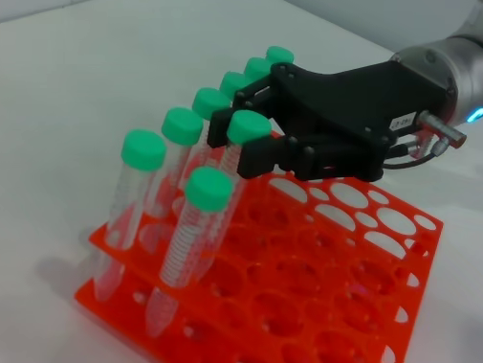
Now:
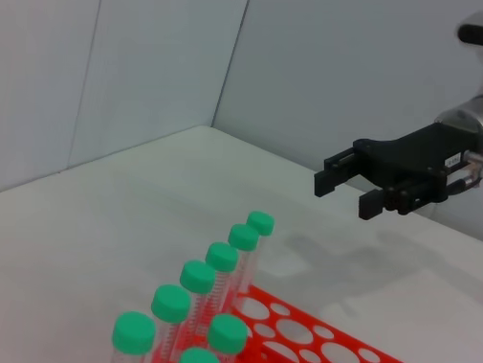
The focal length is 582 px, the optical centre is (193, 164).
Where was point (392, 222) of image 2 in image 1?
hidden
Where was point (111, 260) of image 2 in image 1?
[118, 98]
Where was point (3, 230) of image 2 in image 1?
[5, 62]
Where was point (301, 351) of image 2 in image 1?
[311, 190]
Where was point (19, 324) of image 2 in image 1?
[26, 153]
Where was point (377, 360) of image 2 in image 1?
[386, 202]
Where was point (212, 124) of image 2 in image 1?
out of view
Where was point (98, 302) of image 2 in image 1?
[105, 137]
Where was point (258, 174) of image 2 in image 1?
[274, 23]
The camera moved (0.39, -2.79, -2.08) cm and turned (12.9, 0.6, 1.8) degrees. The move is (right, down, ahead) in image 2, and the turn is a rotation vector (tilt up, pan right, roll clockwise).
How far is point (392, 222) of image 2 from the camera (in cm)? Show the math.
In image 1: hidden, so can't triangulate
Depth ≈ 83.8 cm
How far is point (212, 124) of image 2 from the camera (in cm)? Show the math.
In image 1: out of view, so can't triangulate
Depth ≈ 104.3 cm
